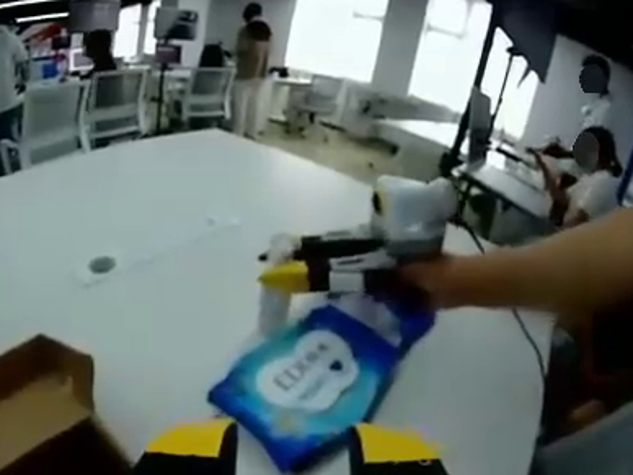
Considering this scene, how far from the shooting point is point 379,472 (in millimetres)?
72

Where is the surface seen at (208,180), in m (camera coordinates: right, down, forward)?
(-0.250, -0.135, 0.765)

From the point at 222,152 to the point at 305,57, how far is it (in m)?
4.939

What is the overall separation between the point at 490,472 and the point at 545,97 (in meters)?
4.717

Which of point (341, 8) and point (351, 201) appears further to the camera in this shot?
point (341, 8)

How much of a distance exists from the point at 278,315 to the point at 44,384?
0.264m

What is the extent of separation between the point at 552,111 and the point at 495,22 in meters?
3.943

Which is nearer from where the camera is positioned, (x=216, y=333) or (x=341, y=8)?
(x=216, y=333)

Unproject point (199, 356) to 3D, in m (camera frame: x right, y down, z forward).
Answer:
(-0.126, 0.129, 0.343)

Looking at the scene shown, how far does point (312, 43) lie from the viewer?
4.978m

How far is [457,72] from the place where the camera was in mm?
4186

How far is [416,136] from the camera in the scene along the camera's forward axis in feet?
7.445

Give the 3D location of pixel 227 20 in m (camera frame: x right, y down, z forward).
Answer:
(-1.610, -4.199, 5.505)

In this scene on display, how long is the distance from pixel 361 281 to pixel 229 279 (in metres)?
0.222

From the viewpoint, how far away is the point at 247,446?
0.869ft

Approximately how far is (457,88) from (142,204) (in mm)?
4794

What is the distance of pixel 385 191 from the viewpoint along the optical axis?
322mm

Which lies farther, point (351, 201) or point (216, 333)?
point (351, 201)

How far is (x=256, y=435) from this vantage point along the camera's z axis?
24.8 cm

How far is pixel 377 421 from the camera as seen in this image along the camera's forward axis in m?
0.315

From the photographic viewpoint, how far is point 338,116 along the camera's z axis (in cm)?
476.2

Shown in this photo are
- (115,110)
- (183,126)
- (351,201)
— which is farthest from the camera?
(183,126)

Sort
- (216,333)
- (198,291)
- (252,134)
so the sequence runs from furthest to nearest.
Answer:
(252,134)
(198,291)
(216,333)
